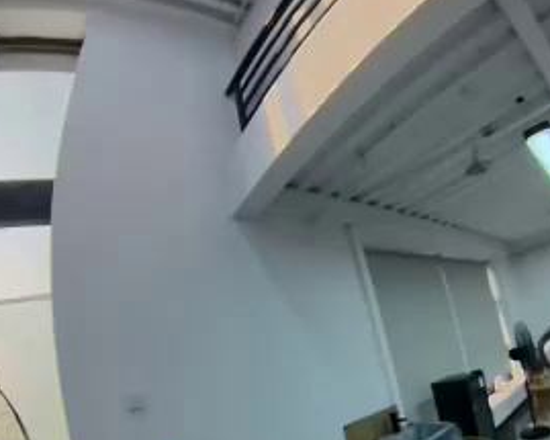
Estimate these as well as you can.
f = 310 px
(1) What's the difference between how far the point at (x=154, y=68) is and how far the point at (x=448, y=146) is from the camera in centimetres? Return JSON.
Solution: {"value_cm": 39}
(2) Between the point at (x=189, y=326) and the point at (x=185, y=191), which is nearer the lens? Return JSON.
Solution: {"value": "point at (x=189, y=326)"}
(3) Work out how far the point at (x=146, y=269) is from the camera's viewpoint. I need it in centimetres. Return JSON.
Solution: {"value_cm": 184}
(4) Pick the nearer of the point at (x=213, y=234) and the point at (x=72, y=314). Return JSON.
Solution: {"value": "point at (x=72, y=314)"}
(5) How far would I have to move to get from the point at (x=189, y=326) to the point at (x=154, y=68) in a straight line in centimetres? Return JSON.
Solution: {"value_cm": 223}
